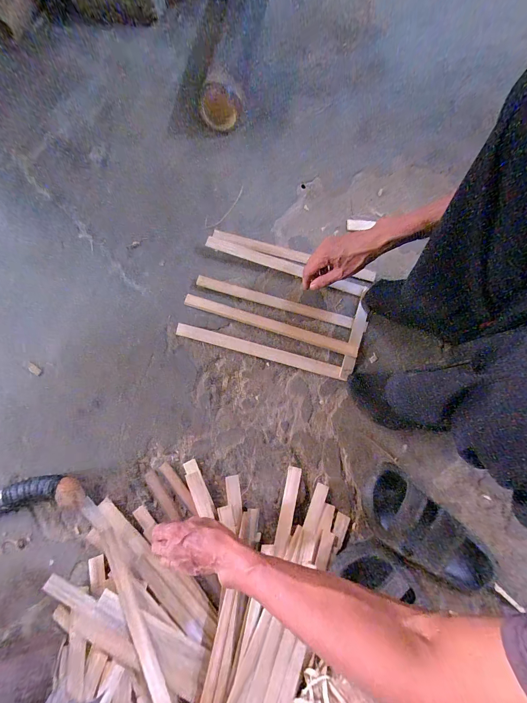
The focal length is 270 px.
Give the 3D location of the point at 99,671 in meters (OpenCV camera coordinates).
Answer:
(-0.234, 0.456, 0.386)

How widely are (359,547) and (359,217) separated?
0.608 m

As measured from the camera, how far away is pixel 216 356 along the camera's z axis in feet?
1.676

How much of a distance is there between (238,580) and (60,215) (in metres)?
0.740

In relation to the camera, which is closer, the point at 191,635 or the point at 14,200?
the point at 191,635

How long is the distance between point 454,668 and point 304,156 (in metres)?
0.711

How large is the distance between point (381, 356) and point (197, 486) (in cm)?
39.8

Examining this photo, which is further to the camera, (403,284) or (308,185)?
(308,185)

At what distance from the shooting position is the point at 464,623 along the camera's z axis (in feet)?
0.690

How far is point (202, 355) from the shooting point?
0.511 m

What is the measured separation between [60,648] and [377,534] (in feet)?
1.687

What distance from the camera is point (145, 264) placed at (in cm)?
55.1

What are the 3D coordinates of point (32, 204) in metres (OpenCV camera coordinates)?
(-0.491, -0.312, 0.574)

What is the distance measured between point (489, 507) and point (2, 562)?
822mm

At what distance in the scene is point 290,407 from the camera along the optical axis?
0.499 meters

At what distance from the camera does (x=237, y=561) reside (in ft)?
1.114

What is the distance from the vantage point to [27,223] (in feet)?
1.905

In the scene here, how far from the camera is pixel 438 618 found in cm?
22.6

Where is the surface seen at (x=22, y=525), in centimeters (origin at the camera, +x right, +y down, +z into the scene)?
(-39.9, 28.8, 44.7)

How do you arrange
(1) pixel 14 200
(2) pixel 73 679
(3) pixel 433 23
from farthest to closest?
1. (1) pixel 14 200
2. (3) pixel 433 23
3. (2) pixel 73 679

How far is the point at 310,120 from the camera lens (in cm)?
47.8

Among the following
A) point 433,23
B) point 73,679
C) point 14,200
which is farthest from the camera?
point 14,200
